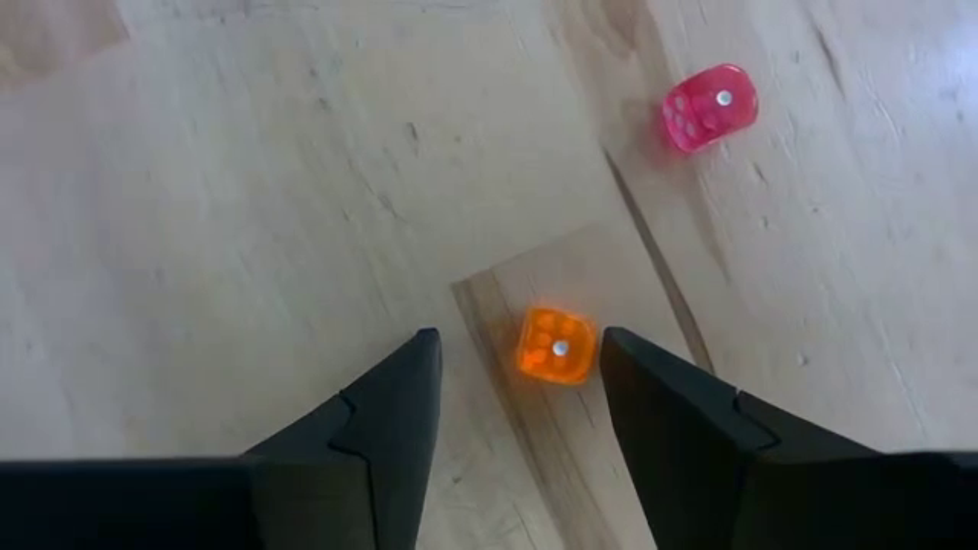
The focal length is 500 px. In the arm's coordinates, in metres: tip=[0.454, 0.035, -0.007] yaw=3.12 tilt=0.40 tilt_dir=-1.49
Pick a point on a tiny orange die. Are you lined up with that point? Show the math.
Tiny orange die: at (558, 338)
Spot straight below the gripper: (535, 356)
Gap right in the picture ≈ 0.005 m
Gap up in the picture ≈ 0.004 m
Picture right, in the arm's axes = (cos(yaw), sin(yaw)) = (cos(3.12), sin(3.12)) = (-1.000, 0.022)
Picture up, in the arm's axes = (-sin(yaw), cos(yaw)) = (-0.022, -1.000)
Move = gap right × picture right + gap up × picture up = 0.005 × (-1.000, 0.022) + 0.004 × (-0.022, -1.000) = (-0.005, -0.004) m
Goal = tip + move = (0.454, 0.035) + (-0.005, -0.004) = (0.449, 0.031) m
Length of the move = √((-0.005)² + (-0.004)²) = 0.006 m
Lined up (within 0.02 m)? 0.006 < 0.02, so yes
